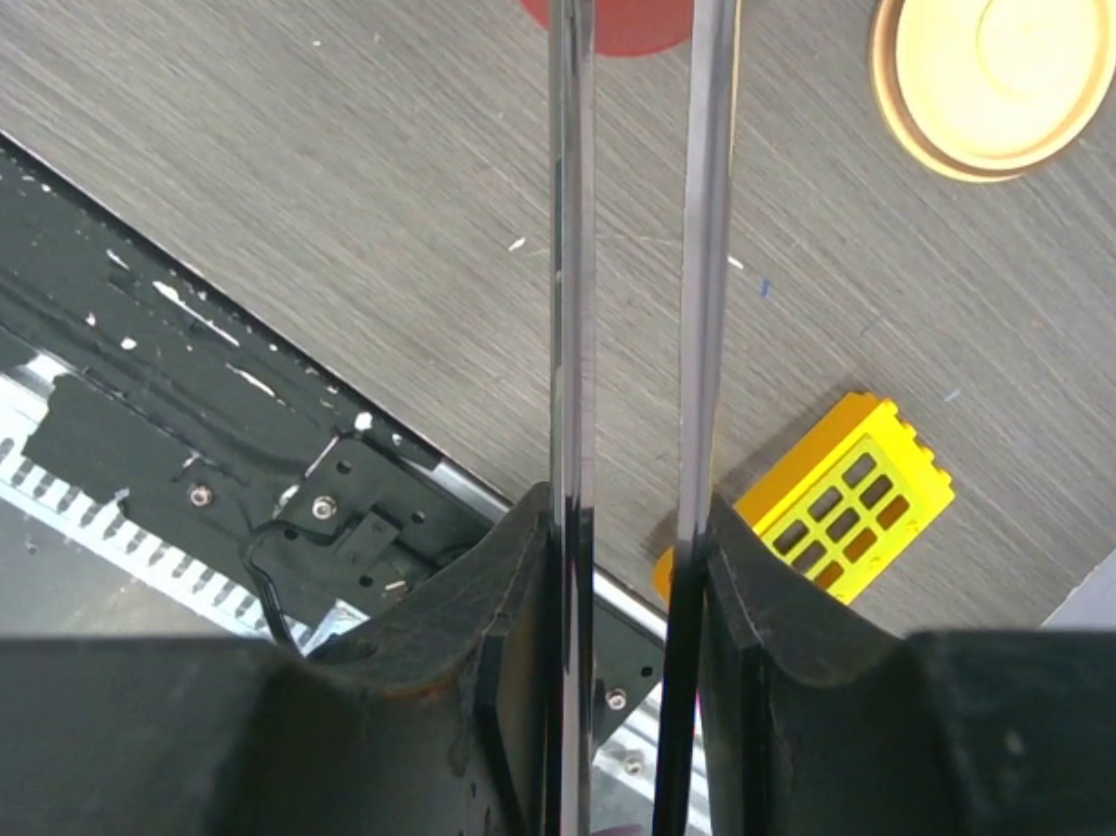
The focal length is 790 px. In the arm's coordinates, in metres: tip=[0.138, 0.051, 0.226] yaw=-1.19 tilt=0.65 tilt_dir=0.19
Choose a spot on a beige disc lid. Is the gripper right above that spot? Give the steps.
Beige disc lid: pixel (996, 35)
Where the gripper would land: (565, 338)
Gap right in the image ≈ 0.187 m
Gap up in the image ≈ 0.132 m
Image right, in the arm's axes = (cos(yaw), sin(yaw)) = (cos(-1.19), sin(-1.19)) = (0.372, -0.928)
Image up, in the arm's axes = (-sin(yaw), cos(yaw)) = (0.928, 0.372)
Move = gap right · image right + gap up · image up = 0.187 · (0.372, -0.928) + 0.132 · (0.928, 0.372) = (0.192, -0.124) m
Goal = tip + move = (0.138, 0.051) + (0.192, -0.124) = (0.330, -0.073) m
Length of the move = √(0.192² + (-0.124)²) = 0.229 m
Lined up (within 0.02 m)? 0.229 ≥ 0.02, so no
